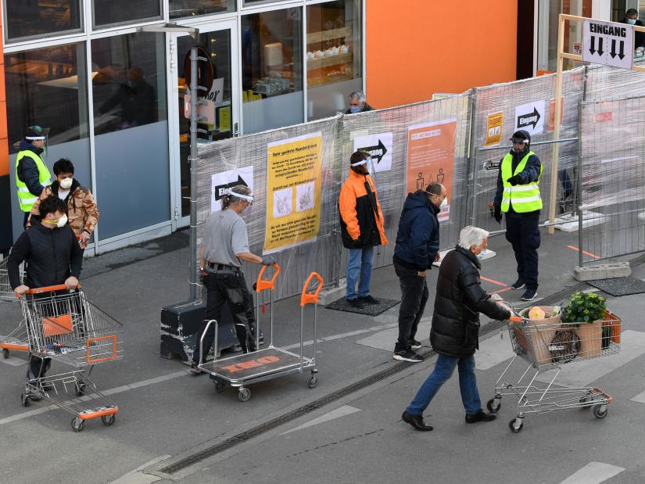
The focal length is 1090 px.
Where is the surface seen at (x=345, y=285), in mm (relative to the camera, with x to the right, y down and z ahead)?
(271, 514, 12958)

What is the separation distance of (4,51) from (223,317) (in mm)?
4458

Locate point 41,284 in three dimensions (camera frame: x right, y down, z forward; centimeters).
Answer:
(-251, 38, 973)

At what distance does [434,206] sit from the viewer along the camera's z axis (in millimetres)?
10501

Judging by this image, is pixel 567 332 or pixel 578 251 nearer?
pixel 567 332

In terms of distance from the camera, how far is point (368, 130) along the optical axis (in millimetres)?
12939

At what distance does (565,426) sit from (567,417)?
0.67 feet

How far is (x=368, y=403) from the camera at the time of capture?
982 centimetres

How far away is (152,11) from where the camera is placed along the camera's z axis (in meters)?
14.6

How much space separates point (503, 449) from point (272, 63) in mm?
9153

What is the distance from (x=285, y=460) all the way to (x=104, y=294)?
492 centimetres

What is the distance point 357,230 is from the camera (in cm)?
1215

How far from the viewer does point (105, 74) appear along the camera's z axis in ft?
46.1

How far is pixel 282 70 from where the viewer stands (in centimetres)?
1670

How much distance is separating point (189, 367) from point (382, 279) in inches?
141

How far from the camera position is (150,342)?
11.3 metres

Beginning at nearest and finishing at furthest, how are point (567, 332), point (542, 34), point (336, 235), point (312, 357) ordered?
point (567, 332), point (312, 357), point (336, 235), point (542, 34)

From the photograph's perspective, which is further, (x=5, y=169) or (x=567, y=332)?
(x=5, y=169)

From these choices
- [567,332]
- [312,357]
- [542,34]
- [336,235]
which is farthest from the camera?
[542,34]

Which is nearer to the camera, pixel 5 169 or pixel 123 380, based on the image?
pixel 123 380

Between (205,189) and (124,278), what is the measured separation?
296cm

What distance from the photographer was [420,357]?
10.8 metres

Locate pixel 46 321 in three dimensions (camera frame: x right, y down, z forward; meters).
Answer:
(-2.36, 0.68, 9.32)
